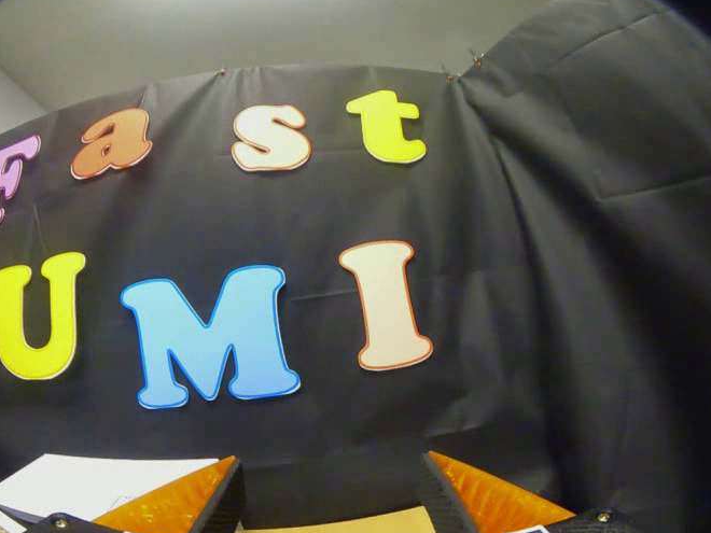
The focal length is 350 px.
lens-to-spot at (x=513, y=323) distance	76.0 cm.
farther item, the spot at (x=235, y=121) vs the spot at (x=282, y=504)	The spot at (x=235, y=121).
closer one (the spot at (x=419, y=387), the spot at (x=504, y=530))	The spot at (x=504, y=530).
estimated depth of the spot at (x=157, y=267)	64.5 cm.
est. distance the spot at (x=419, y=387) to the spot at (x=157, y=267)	64.6 cm.
